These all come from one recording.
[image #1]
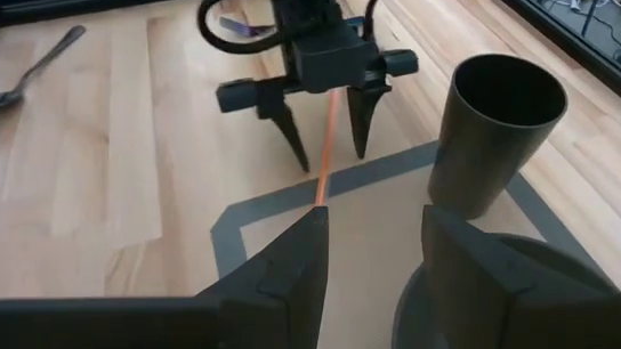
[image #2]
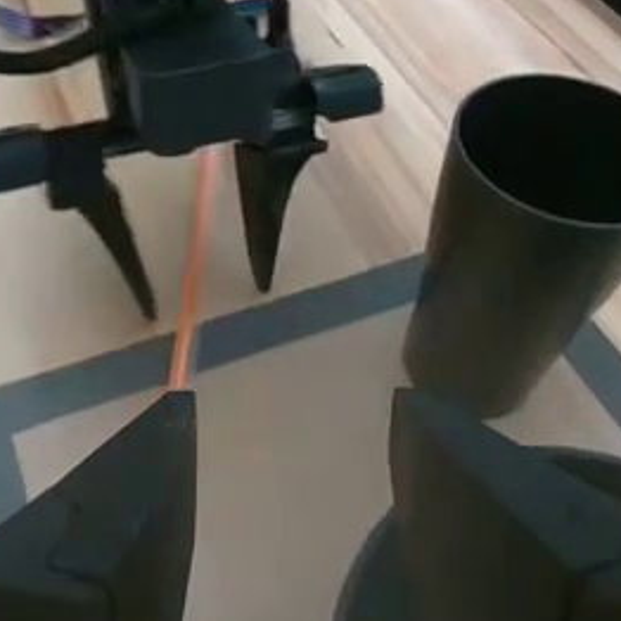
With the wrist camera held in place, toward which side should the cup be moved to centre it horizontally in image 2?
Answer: left
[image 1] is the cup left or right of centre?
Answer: right
